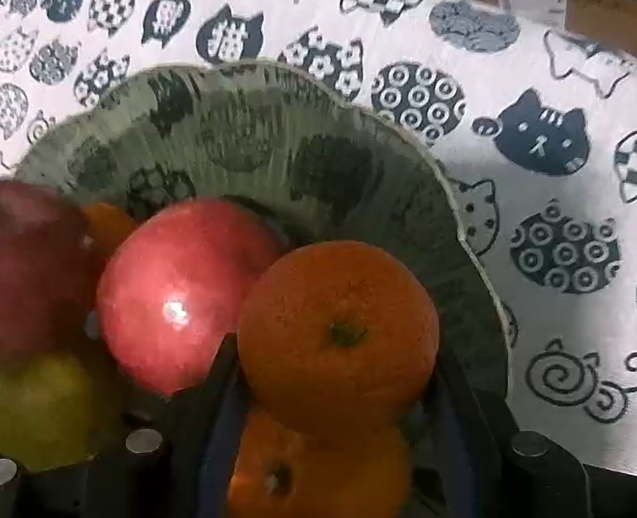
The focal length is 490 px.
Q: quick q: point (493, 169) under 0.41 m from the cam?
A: yes
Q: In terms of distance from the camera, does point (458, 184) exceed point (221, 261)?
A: yes
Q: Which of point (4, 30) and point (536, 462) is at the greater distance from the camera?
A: point (4, 30)
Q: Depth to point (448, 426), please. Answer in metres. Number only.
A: 0.091
